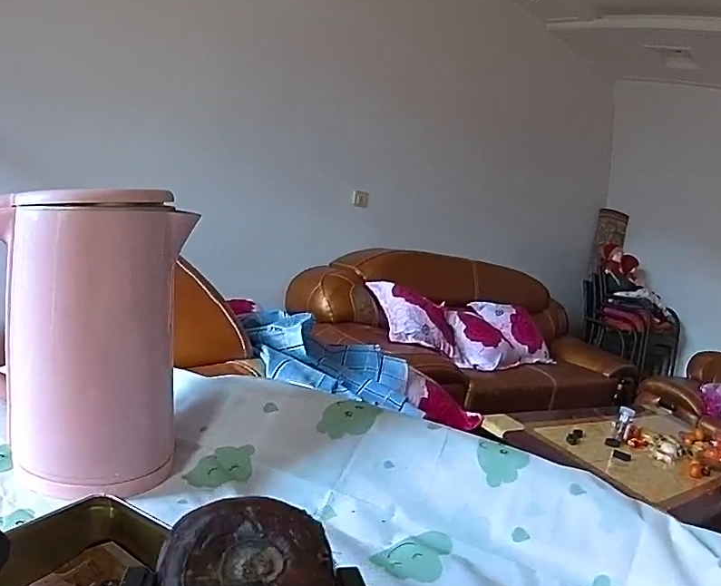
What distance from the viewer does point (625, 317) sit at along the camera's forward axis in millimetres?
3710

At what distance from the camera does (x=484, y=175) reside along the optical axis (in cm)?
359.8

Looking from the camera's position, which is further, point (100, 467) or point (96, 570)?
point (100, 467)

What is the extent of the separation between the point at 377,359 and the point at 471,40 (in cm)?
265.9

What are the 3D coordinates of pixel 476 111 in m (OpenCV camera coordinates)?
(0.789, -1.211, 3.486)

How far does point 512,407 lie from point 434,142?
1.659m

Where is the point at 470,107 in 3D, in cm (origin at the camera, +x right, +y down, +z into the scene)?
(74.3, -122.4, 345.8)

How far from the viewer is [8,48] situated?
75.73 inches

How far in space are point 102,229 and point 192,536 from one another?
0.953 ft

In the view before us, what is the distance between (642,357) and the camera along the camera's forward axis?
359.0 centimetres

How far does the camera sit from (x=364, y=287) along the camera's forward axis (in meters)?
2.707

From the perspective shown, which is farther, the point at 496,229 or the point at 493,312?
the point at 496,229

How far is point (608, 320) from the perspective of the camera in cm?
382.5

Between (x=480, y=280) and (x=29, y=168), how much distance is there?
8.149 feet

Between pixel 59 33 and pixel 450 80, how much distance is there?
7.335ft

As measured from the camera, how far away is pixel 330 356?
62.34 inches

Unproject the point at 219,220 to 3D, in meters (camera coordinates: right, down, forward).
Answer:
(-0.658, -0.362, 2.627)

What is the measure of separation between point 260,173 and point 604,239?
3.055 m

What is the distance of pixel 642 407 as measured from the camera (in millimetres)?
2868

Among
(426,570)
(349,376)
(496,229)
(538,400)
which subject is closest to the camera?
(426,570)

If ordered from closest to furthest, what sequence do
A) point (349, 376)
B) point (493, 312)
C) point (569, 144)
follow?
point (349, 376) → point (493, 312) → point (569, 144)

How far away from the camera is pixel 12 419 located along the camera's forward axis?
36.3 centimetres

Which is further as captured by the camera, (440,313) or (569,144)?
(569,144)
